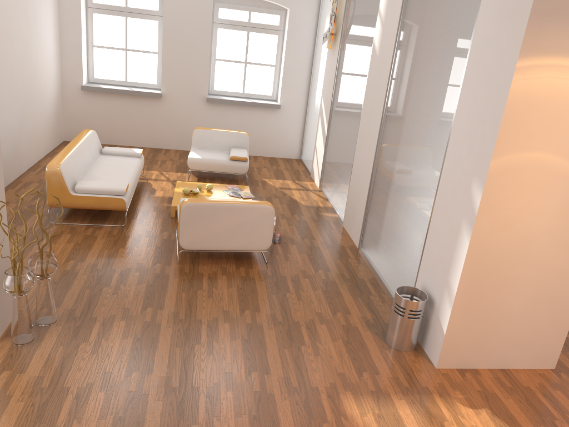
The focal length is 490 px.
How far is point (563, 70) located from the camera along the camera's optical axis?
3.01 metres

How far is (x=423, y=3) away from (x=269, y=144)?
5.15m

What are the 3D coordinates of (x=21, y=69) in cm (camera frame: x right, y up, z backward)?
(-350, 192, -658)

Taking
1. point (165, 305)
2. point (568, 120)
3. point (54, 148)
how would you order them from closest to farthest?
point (568, 120) < point (165, 305) < point (54, 148)

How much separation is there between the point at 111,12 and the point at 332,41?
12.7 feet

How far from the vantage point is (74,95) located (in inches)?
334

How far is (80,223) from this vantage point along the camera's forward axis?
17.8 feet

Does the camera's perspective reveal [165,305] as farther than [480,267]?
Yes

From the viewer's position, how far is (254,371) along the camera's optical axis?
3443 millimetres

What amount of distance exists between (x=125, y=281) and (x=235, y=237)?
1.09m

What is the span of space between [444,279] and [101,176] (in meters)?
4.19

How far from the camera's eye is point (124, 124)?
876 centimetres

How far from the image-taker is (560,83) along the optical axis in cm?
304

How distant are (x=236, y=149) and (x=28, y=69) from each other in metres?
3.10

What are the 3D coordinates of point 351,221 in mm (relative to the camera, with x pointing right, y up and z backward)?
(815, -91, -5999)

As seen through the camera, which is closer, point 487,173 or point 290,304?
point 487,173

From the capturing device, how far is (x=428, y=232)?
3.96 m

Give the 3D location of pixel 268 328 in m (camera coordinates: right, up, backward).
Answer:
(-0.13, -0.92, -3.95)

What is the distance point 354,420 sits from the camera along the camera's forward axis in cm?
311

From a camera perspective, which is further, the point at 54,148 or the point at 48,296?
the point at 54,148

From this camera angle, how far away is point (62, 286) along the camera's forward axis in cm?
420

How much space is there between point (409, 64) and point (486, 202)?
186cm

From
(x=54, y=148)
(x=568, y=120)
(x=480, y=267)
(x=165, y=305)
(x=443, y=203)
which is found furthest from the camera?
(x=54, y=148)
